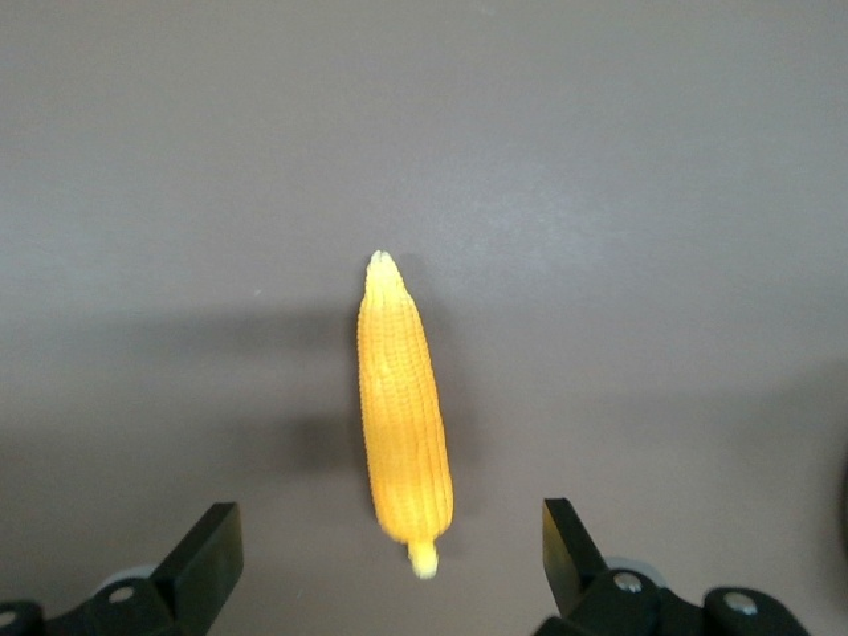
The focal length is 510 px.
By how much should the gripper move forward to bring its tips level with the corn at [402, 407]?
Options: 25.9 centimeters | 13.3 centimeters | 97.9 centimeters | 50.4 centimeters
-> 13.3 centimeters
